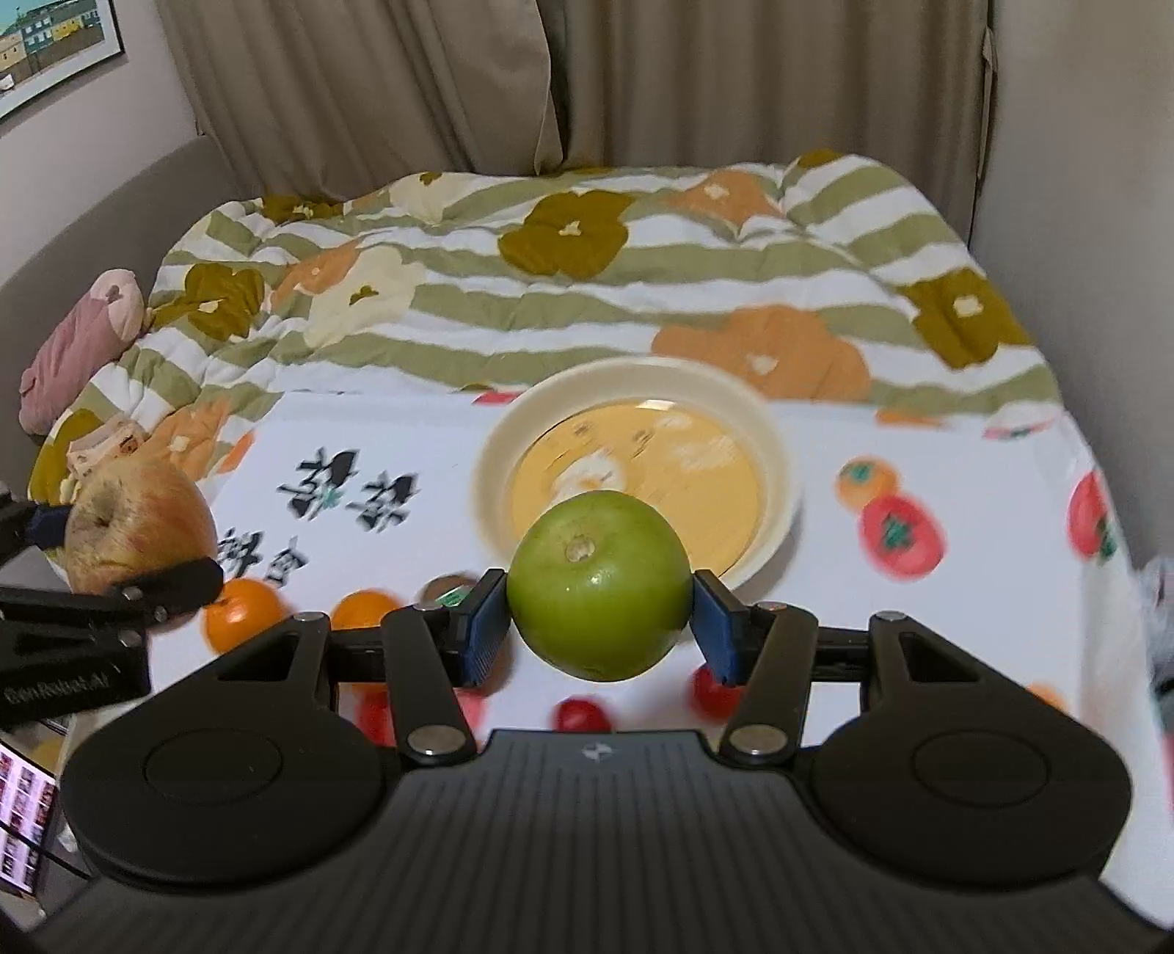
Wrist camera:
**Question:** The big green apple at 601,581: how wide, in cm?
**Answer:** 5 centimetres

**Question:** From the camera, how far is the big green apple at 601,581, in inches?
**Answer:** 5 inches

